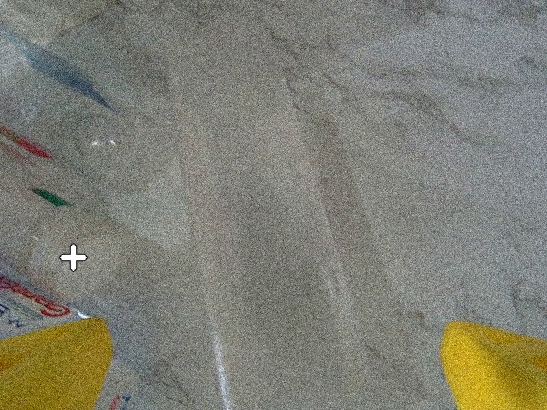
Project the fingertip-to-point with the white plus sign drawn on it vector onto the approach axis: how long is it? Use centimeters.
5cm
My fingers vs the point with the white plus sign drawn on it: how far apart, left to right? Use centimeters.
9cm left
